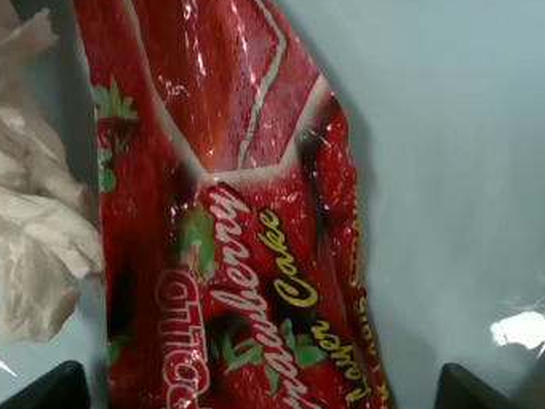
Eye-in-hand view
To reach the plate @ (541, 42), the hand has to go right.
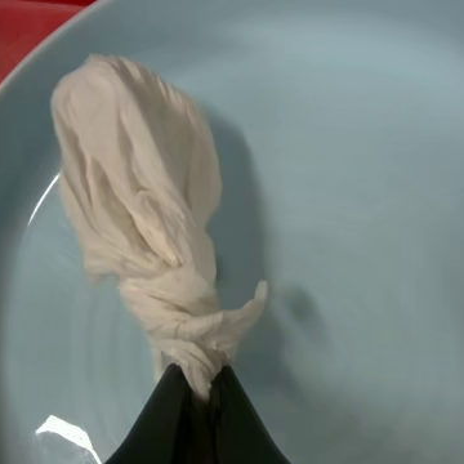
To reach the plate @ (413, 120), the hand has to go right.
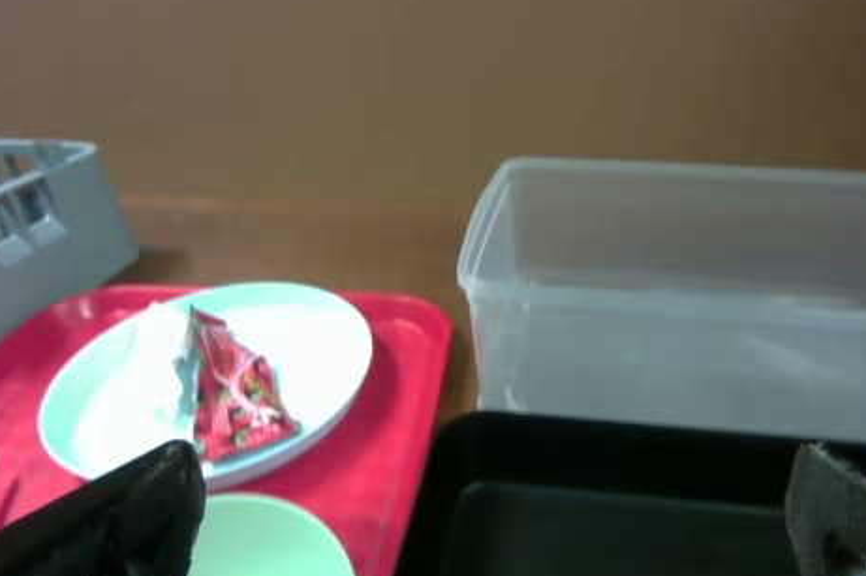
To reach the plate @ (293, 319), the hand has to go left.
